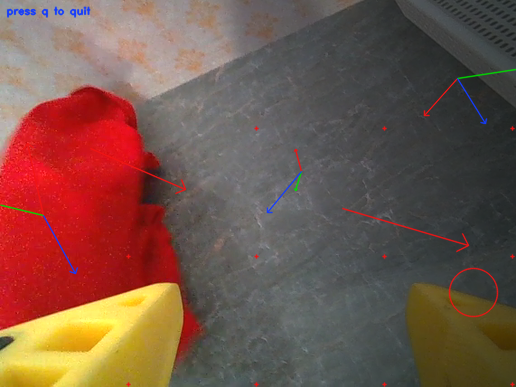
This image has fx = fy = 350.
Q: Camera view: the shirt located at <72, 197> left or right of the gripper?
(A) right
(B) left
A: B
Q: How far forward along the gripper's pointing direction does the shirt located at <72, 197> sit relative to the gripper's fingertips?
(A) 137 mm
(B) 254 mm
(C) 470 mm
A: B
